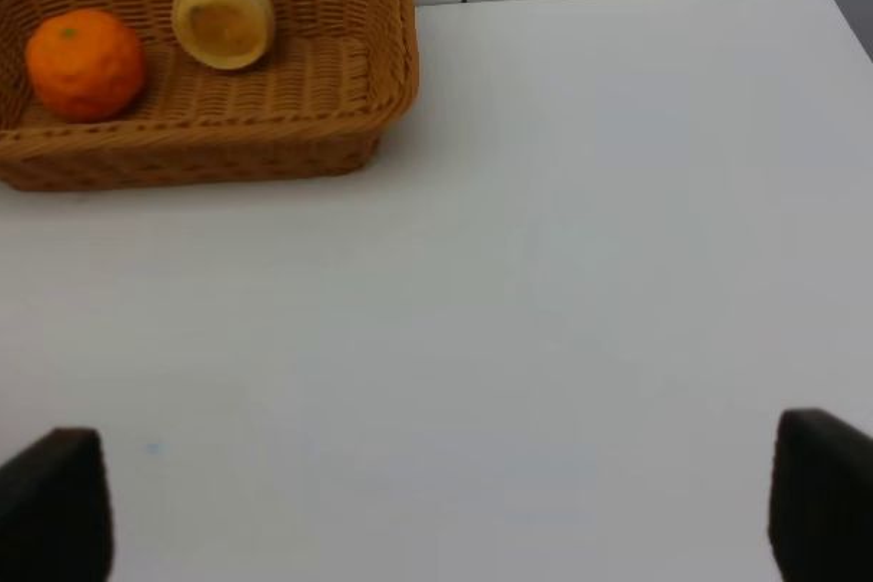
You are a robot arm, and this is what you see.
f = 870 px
After going 27 cm forward, am I still short of the tan basket @ (221,134)? Answer in JSON.
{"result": true}
Does the hand's line of travel pass the tan basket @ (221,134) at a distance of 5 cm or less? Answer in JSON.
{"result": false}
